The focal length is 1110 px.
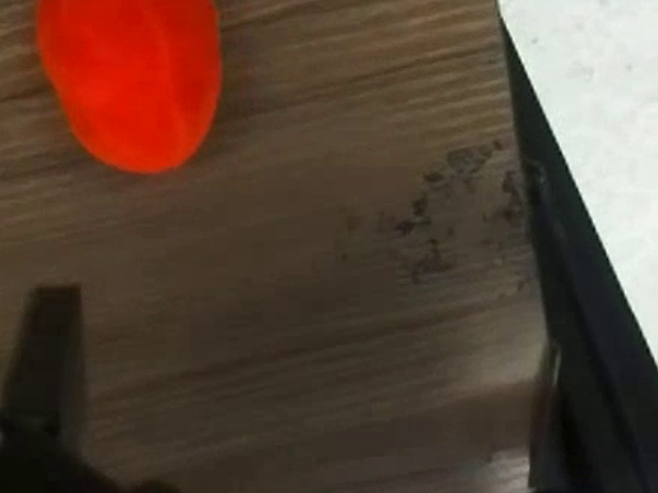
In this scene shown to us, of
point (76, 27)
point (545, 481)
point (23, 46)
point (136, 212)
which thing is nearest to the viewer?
point (76, 27)

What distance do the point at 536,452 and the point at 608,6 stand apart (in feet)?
2.505

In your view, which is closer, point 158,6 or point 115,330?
point 158,6

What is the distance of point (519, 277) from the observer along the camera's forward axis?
0.350m

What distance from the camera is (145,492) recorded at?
0.100 m

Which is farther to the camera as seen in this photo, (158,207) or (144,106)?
(158,207)

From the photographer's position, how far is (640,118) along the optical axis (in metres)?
1.111

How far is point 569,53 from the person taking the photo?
1.077 metres

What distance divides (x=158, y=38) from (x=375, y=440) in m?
0.168

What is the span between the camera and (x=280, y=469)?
372 mm

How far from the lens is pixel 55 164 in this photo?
1.027 feet

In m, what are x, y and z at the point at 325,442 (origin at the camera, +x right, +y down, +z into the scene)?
(-0.002, 0.064, 0.369)

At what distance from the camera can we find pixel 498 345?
36.0 centimetres

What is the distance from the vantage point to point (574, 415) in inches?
14.43

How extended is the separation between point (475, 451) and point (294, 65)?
0.487 ft

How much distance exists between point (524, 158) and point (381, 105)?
5.3 centimetres

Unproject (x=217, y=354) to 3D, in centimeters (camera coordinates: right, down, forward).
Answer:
(-3.6, 3.4, 34.8)
